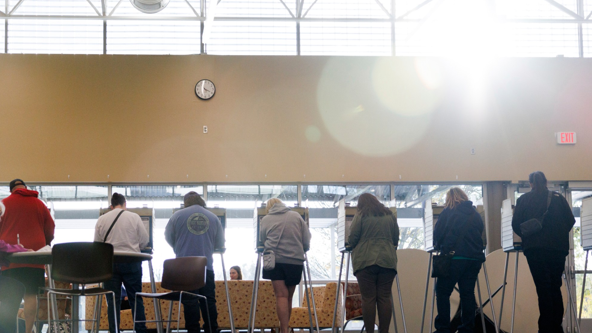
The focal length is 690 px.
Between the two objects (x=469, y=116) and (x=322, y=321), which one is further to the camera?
(x=469, y=116)

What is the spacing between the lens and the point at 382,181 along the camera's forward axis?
941 centimetres

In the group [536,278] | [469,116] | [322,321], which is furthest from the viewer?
[469,116]

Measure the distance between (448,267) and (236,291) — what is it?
102 inches

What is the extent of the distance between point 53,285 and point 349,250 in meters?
2.77

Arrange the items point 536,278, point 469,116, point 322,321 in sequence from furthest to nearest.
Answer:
1. point 469,116
2. point 322,321
3. point 536,278

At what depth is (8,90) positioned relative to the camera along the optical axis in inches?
357

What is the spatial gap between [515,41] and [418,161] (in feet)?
9.17

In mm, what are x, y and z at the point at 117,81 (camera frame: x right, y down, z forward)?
(-2392, -1140, 9243)

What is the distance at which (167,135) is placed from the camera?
916 centimetres

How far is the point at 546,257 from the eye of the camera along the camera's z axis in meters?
6.04

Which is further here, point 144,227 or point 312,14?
point 312,14

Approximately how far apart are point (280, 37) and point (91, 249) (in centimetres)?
628

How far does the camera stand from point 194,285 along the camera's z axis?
5.86m

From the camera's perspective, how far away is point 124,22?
10215 mm

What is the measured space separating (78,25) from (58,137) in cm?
205

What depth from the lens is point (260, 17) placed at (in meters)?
10.4

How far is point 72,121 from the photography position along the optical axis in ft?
29.7

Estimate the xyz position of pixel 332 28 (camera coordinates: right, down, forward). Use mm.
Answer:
(557, -2086, 10535)

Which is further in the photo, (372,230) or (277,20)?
(277,20)

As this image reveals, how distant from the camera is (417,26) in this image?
34.0 ft

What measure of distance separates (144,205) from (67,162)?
1412 mm

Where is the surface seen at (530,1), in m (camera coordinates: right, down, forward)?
(3.63, -2.57, 10.90)
